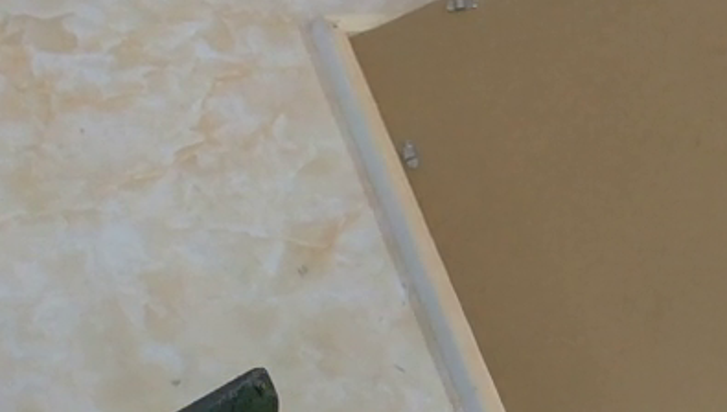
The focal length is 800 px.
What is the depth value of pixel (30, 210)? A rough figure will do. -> about 463 mm
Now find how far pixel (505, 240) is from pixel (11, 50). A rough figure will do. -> about 307 mm
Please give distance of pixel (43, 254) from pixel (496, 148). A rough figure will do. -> about 272 mm
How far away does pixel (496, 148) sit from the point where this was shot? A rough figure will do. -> about 525 mm
